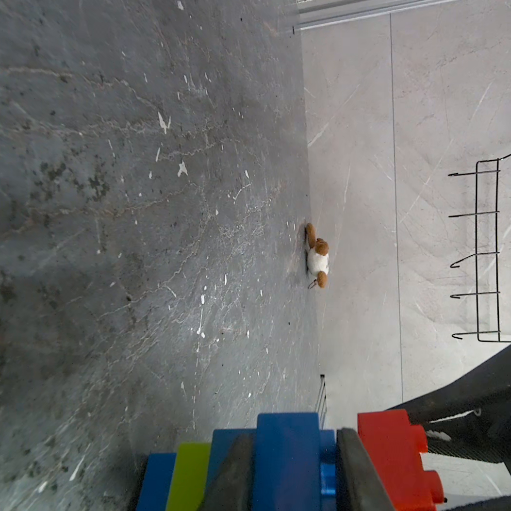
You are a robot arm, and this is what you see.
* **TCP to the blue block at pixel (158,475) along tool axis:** 24 millimeters
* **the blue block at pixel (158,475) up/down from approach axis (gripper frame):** 47 millimeters down
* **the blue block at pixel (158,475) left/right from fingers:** 58 millimeters to the left
